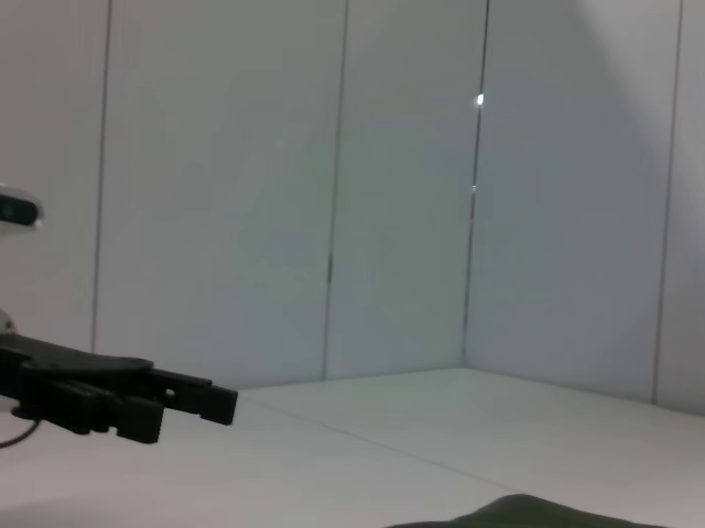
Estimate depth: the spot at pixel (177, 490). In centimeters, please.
Roughly 58.2 centimeters
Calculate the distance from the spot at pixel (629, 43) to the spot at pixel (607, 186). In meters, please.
Roughly 0.248 meters
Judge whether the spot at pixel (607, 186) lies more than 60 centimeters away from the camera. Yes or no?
Yes
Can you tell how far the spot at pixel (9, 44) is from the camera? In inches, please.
Roughly 30.6 inches
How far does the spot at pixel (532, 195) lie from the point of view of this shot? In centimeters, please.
Roughly 128.8 centimeters
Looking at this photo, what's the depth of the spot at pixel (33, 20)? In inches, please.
Roughly 31.2 inches
